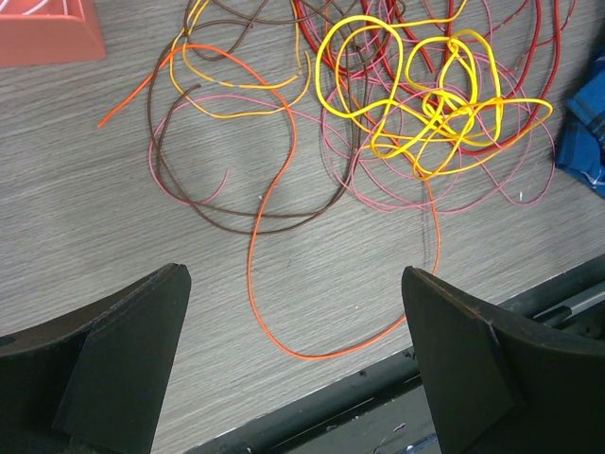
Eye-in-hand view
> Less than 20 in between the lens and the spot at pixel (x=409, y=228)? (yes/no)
Yes.
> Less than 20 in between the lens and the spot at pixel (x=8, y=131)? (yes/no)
Yes.
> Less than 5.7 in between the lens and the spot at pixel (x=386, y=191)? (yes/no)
No.
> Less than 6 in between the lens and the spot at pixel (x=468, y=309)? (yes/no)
Yes.
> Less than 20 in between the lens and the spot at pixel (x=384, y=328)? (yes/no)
Yes.
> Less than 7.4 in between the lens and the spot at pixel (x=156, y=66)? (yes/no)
No.
